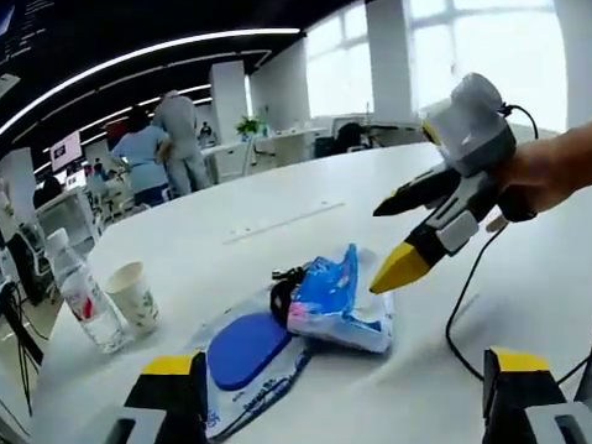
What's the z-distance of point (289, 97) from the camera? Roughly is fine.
16 ft
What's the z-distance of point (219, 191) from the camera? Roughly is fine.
3 ft
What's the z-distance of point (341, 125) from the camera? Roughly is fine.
9 ft
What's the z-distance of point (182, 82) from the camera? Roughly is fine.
17 ft
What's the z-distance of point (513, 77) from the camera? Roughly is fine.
5 ft
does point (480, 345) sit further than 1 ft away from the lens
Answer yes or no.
no
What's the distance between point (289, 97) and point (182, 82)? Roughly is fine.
9 ft
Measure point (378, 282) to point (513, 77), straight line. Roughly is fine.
8 ft
